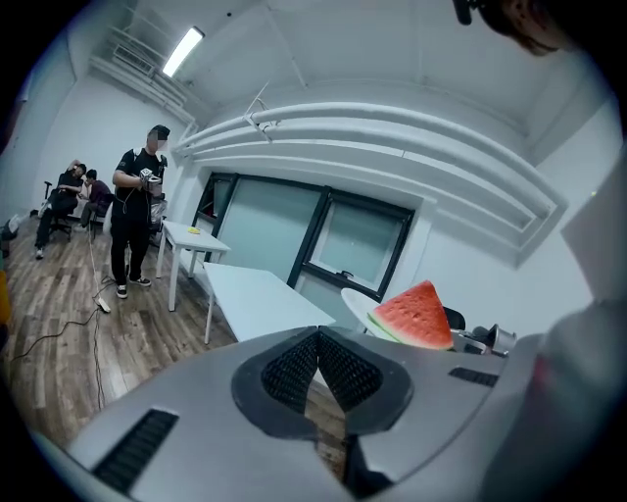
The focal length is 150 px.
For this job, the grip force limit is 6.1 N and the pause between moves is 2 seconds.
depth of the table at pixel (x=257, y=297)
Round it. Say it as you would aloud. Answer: eighty-two centimetres
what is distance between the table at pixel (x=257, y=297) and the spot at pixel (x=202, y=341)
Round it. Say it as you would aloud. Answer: ninety-three centimetres
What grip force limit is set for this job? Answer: 6.1 N
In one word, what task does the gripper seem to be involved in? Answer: Grasping
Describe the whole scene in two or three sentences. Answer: A wide-angle view from behind a gripper shows a room with white walls, a wood-look floor and large white pipes along the wall. A piece of watermelon is to the right of the gripper's dark jaws, with white tables and a dark-framed window beyond. On the left, a person in black stands holding a device, and other people sit farther back.
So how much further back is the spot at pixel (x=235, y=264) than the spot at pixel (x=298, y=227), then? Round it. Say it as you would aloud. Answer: thirty-five centimetres
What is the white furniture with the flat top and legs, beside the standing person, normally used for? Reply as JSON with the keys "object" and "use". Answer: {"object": "table", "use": "holding things on a flat raised surface"}
